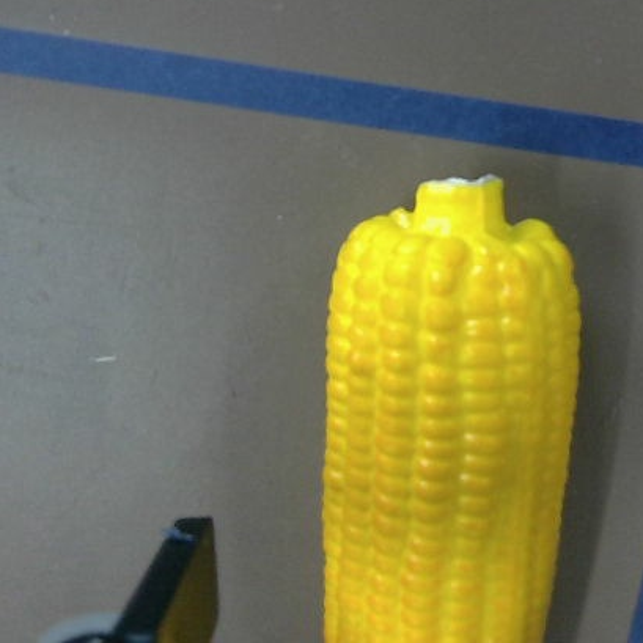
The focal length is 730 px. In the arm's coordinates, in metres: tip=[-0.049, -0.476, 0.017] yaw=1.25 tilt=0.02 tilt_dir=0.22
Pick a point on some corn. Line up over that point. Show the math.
Corn: pixel (455, 319)
Where the gripper would land: (433, 531)
Gap right in the picture ≈ 0.003 m
Gap up in the picture ≈ 0.052 m
Picture right, in the arm's axes = (cos(yaw), sin(yaw)) = (cos(1.25), sin(1.25)) = (0.315, 0.949)
Picture up, in the arm's axes = (-sin(yaw), cos(yaw)) = (-0.949, 0.315)
Move = gap right × picture right + gap up × picture up = 0.003 × (0.315, 0.949) + 0.052 × (-0.949, 0.315) = (-0.048, 0.019) m
Goal = tip + move = (-0.049, -0.476) + (-0.048, 0.019) = (-0.097, -0.457) m
Distance to move = √((-0.048)² + 0.019²) = 0.052 m
Lined up before the move (within 0.02 m)? 0.052 ≥ 0.02, so no
